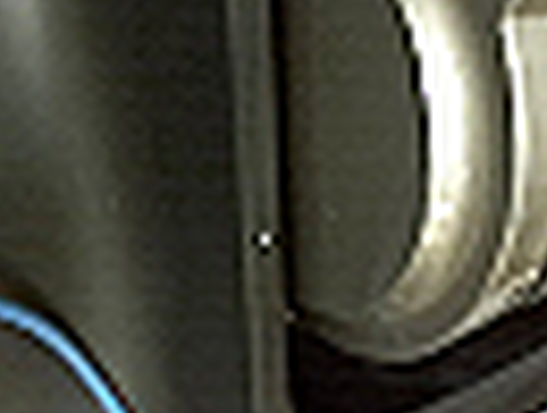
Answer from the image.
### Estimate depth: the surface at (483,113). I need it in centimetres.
It's roughly 13.5 centimetres from the lens.

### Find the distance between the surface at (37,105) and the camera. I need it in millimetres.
Maybe 178 millimetres.

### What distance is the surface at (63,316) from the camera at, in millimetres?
Roughly 189 millimetres.

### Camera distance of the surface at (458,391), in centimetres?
Its depth is about 24.0 centimetres.

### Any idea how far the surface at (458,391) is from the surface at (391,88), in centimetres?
13.2 centimetres

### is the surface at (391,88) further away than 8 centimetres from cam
Yes

